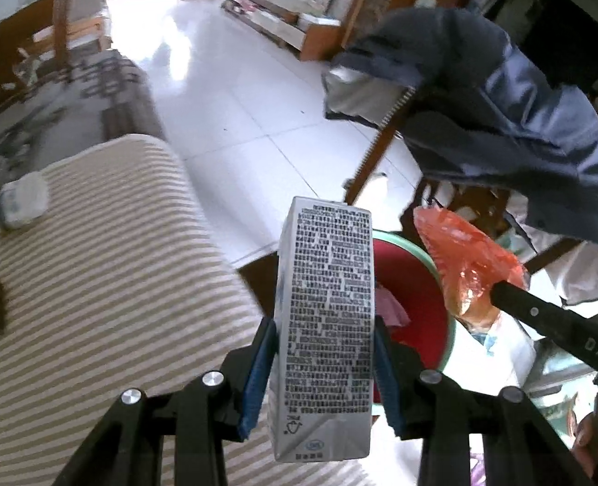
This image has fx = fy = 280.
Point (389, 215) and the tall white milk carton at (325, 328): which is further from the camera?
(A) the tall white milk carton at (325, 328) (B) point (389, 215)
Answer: B
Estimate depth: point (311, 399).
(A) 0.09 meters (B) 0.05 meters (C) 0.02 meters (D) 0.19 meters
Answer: A
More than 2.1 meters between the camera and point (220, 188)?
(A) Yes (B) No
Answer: B
